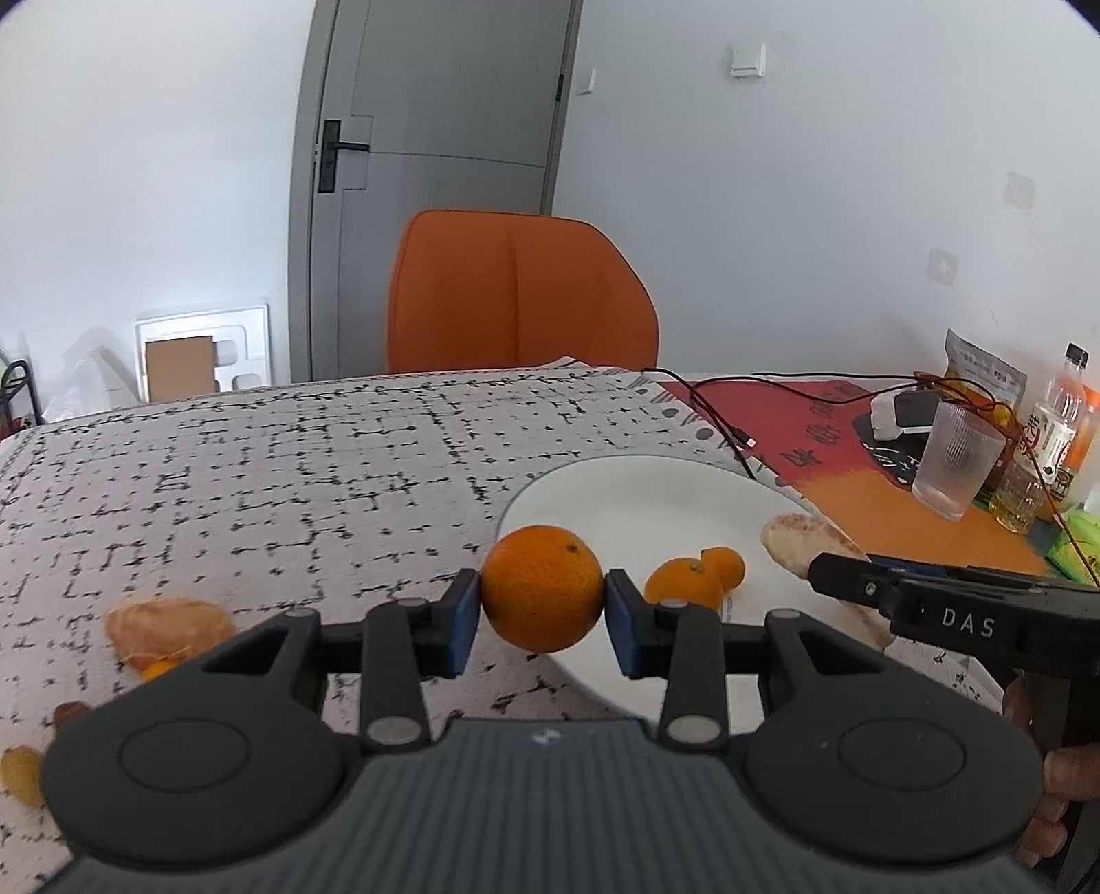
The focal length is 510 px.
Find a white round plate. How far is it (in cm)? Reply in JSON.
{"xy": [639, 510], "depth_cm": 30.8}
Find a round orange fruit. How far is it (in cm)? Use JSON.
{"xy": [540, 578], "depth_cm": 13.6}
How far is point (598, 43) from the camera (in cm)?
124.9
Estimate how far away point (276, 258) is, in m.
1.34
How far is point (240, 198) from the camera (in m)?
1.19
